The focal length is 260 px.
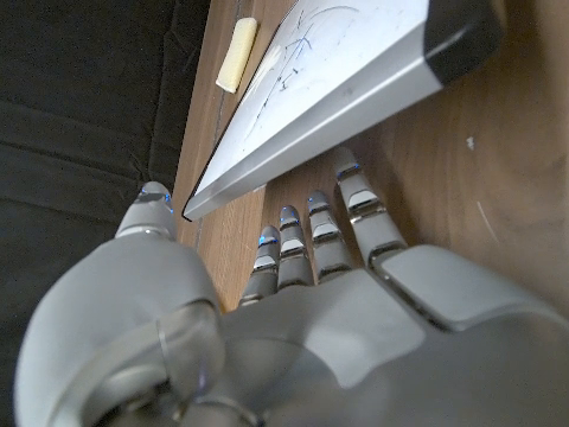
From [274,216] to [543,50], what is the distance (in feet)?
0.683

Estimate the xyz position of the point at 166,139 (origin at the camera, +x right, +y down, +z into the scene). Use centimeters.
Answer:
(-32.8, -18.7, 69.2)

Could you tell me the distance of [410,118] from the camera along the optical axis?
19.1 cm

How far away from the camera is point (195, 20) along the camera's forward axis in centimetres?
77.9

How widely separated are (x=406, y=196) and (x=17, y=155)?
72.2cm

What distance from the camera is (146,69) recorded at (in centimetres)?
67.5

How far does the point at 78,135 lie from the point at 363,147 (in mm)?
657

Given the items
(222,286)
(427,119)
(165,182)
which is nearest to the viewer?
(427,119)

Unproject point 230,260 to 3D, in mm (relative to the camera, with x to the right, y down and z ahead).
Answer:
(-74, 58, 346)

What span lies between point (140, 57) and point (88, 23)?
0.421 ft

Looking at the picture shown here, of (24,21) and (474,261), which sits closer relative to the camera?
(474,261)

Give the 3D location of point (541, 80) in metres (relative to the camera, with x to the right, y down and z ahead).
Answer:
(0.118, -0.057, 0.144)

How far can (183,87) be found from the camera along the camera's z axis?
0.736 metres

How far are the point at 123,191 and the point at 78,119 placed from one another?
182 millimetres

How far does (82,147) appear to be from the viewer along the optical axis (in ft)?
1.854

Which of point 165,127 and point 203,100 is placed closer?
point 203,100

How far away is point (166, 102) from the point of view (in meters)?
0.701

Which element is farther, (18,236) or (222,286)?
(18,236)

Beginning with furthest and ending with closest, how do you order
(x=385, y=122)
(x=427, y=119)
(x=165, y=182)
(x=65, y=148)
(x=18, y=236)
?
(x=165, y=182), (x=65, y=148), (x=18, y=236), (x=385, y=122), (x=427, y=119)

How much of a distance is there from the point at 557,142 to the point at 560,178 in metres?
0.015

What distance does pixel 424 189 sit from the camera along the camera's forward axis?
17.3 cm

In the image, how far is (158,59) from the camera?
699 mm

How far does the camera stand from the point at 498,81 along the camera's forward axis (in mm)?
157
